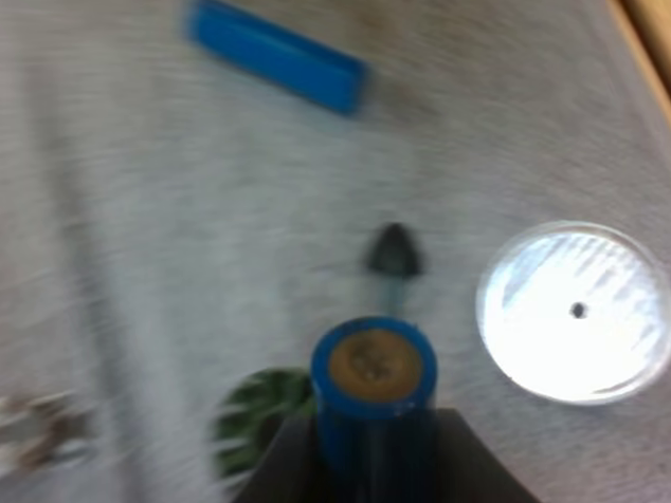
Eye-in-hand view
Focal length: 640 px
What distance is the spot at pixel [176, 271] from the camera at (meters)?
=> 0.219
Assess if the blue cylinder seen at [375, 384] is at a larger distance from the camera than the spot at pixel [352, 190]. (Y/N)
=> N
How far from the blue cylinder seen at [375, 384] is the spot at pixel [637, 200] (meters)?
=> 0.147
